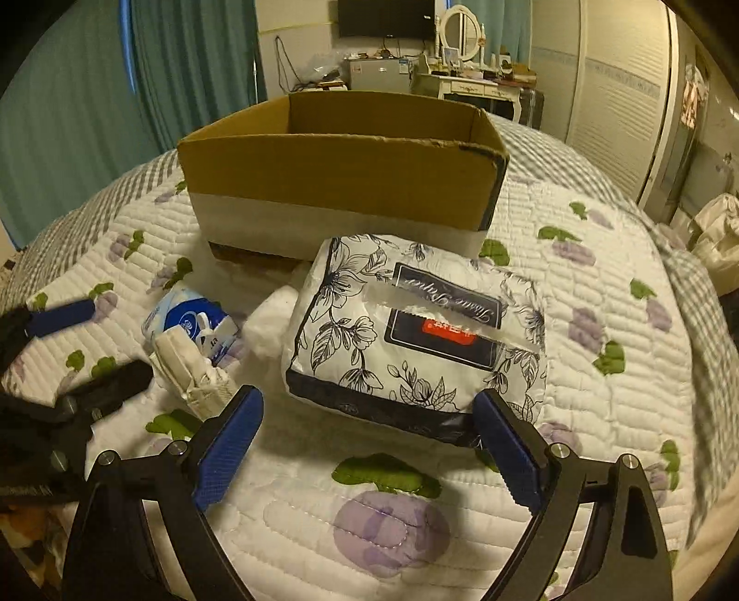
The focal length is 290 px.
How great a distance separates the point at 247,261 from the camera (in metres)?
0.217

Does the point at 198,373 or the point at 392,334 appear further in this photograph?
the point at 198,373

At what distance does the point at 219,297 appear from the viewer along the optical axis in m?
0.204

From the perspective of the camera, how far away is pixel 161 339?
0.419 ft

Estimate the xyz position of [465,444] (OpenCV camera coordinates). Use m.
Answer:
(0.040, 0.056, 0.104)

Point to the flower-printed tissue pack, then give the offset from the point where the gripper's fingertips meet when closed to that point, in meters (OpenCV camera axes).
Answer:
[415,328], offset (0.017, -0.030, -0.020)

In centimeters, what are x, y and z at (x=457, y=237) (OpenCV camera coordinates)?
(5.2, -4.2, 15.7)

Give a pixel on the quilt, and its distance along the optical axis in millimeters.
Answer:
[600,370], 153 millimeters

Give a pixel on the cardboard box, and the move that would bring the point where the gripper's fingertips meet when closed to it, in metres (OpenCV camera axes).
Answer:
(342,184), offset (-0.016, -0.104, 0.014)

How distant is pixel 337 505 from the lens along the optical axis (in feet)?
0.343

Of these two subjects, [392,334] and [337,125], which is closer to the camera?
[392,334]

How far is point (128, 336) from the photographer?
18.5 centimetres

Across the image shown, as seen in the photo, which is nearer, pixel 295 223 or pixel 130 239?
pixel 295 223

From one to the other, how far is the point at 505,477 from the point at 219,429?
94mm

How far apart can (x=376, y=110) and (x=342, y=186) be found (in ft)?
0.608

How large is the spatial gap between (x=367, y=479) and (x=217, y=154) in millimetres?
202

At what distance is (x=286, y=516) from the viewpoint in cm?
9.8

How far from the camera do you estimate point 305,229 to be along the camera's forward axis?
172 millimetres

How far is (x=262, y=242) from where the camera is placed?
7.45 inches

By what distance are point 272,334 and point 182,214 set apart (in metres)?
0.272
